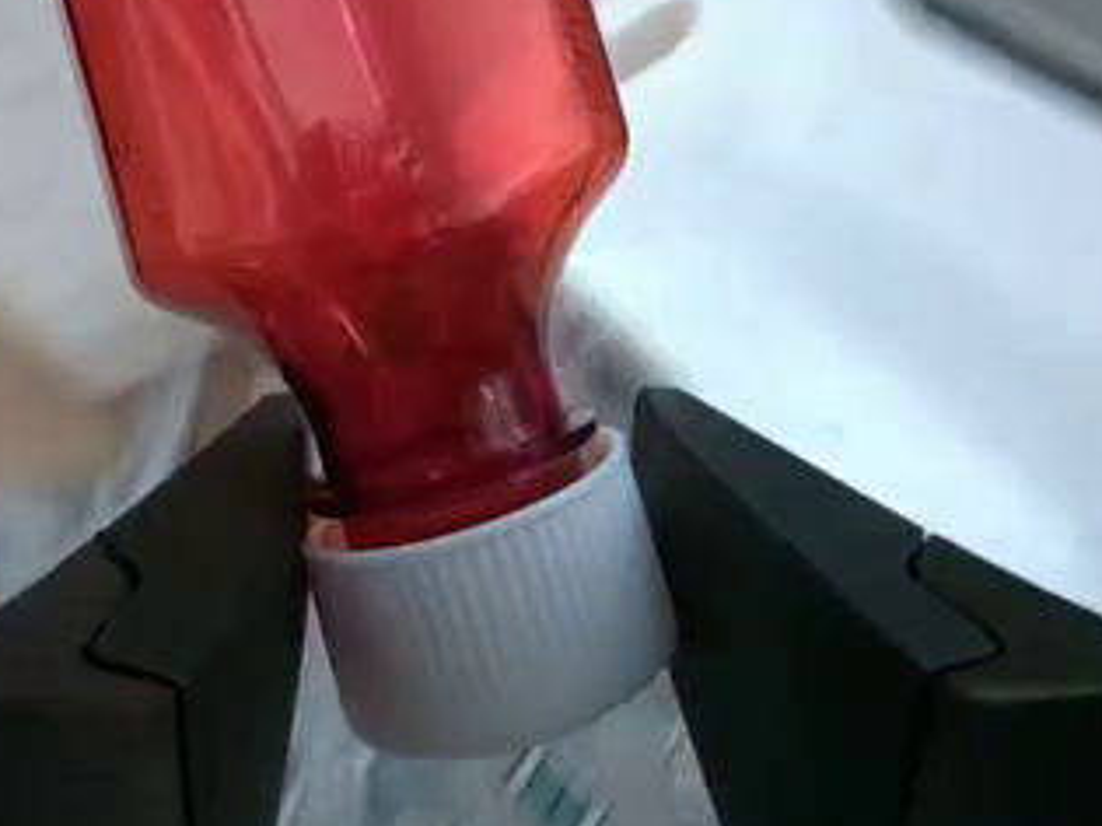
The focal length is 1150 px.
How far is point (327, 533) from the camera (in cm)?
9.1
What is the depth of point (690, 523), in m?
0.090
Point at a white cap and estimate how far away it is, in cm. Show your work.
Location: (470, 628)
Endpoints: (336, 680), (655, 554)
Apparent size = √((655 − 336)² + (680 − 554)²) = 343 px
Real size ≈ 2.7 cm
Distance = focal length × real size / apparent size = 1150 × 2.7 / 343 = 9.1 cm
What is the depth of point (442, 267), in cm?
8.8
